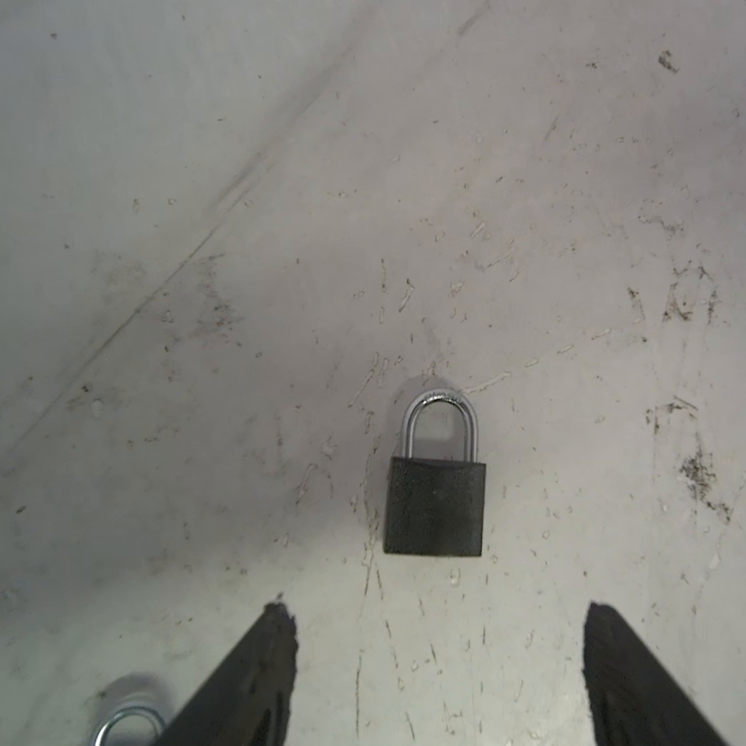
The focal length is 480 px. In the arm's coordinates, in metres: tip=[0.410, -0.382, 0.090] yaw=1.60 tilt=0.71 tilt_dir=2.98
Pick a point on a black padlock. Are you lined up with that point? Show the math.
Black padlock: pixel (436, 490)
Where the gripper would land if it went straight down: (407, 575)
Error right in the picture ≈ 0.008 m
Error up in the picture ≈ 0.025 m
Picture right, in the arm's axes = (cos(yaw), sin(yaw)) = (cos(1.60), sin(1.60)) = (-0.029, 1.000)
Picture up, in the arm's axes = (-sin(yaw), cos(yaw)) = (-1.000, -0.029)
Move = error right × picture right + error up × picture up = 0.008 × (-0.029, 1.000) + 0.025 × (-1.000, -0.029) = (-0.025, 0.007) m
Goal = tip + move = (0.410, -0.382) + (-0.025, 0.007) = (0.385, -0.375) m
Length of the move = √((-0.025)² + 0.007²) = 0.026 m
Lined up (within 0.02 m)? 0.026 ≥ 0.02, so no
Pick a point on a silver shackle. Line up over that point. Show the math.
Silver shackle: pixel (440, 395)
Where the gripper would land if it went straight down: (407, 575)
Error right in the picture ≈ 0.011 m
Error up in the picture ≈ 0.055 m
Picture right, in the arm's axes = (cos(yaw), sin(yaw)) = (cos(1.60), sin(1.60)) = (-0.029, 1.000)
Picture up, in the arm's axes = (-sin(yaw), cos(yaw)) = (-1.000, -0.029)
Move = error right × picture right + error up × picture up = 0.011 × (-0.029, 1.000) + 0.055 × (-1.000, -0.029) = (-0.055, 0.009) m
Goal = tip + move = (0.410, -0.382) + (-0.055, 0.009) = (0.355, -0.373) m
Length of the move = √((-0.055)² + 0.009²) = 0.056 m
Lined up already (within 0.02 m)? 0.056 ≥ 0.02, so no
